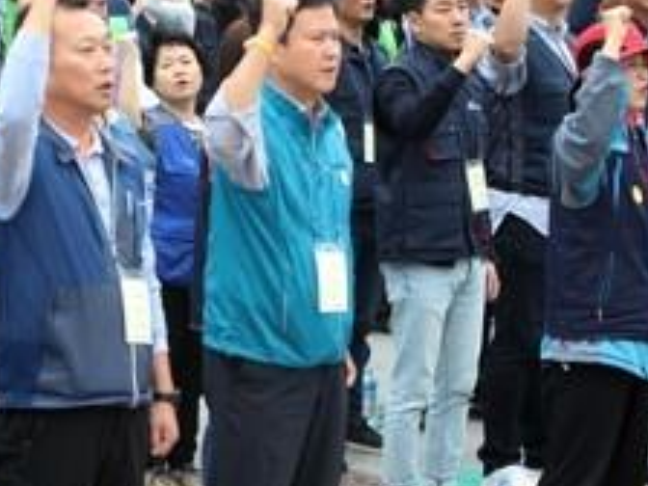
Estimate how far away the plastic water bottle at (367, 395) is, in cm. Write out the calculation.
Opposite edges: (365, 366), (365, 418)
Actual size ~ 23.7 cm
Size in the image = 418 - 366 = 52 px
Focal length ~ 2270 px
Distance = focal length * actual size / size in the image = 2270 * 23.7 / 52 = 1034.6 cm
